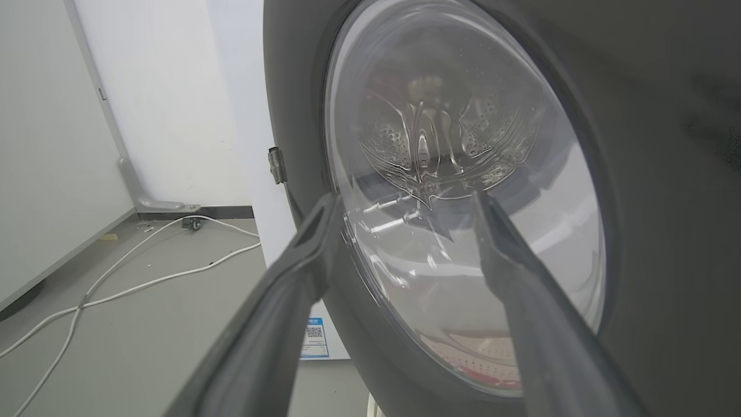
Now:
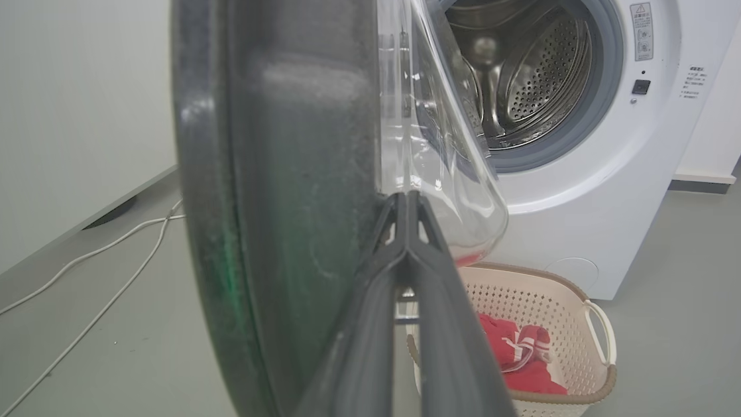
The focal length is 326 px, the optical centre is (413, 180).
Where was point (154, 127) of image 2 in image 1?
[58, 198]
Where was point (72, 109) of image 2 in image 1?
out of view
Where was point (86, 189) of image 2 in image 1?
out of view
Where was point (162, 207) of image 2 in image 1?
[74, 292]
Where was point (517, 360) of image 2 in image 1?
out of view
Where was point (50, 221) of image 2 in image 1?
out of view
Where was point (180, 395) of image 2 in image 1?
out of view
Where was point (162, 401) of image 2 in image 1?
out of view
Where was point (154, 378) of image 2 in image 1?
out of view
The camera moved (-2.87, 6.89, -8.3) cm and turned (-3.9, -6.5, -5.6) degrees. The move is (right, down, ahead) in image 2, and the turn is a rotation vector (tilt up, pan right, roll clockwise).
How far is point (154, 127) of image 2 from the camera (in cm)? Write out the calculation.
Same point in image 1: (58, 198)
Lens distortion: too large to triangulate
Estimated depth ≈ 100.9 cm
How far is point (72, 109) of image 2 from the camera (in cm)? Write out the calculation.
Same point in image 1: out of view, so can't triangulate
Estimated depth ≈ 78.6 cm
